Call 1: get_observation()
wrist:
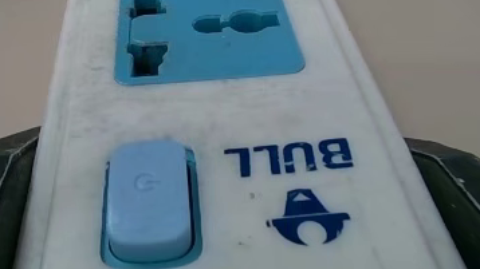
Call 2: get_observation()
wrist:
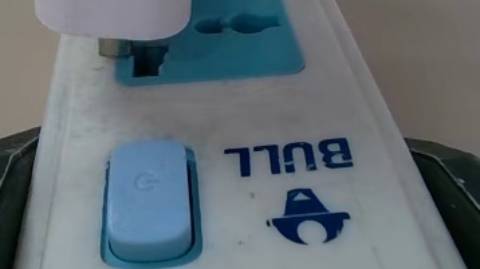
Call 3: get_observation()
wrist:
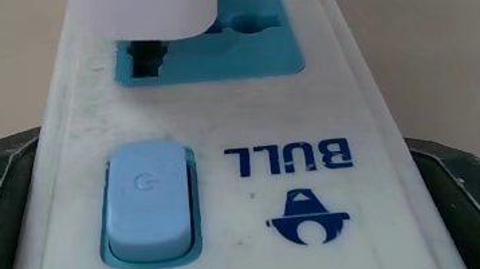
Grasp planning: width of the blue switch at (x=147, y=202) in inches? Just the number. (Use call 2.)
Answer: 0.4
